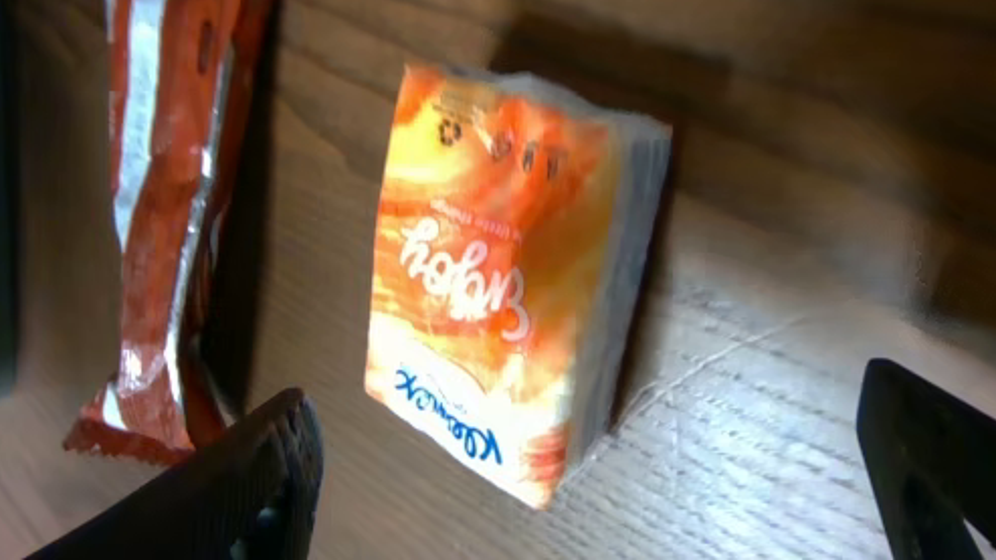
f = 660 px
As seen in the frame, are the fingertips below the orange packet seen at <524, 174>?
yes
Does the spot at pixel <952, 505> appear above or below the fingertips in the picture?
below
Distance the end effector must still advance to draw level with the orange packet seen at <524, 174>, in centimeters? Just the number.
3.1
